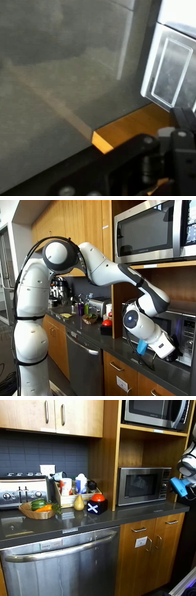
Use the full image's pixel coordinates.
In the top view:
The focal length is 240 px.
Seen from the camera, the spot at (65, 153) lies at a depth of 28.2 centimetres.
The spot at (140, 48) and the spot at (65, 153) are 14.6 centimetres apart.
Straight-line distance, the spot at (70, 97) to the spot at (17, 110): 5.1 centimetres.
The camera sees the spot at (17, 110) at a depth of 21.2 centimetres.
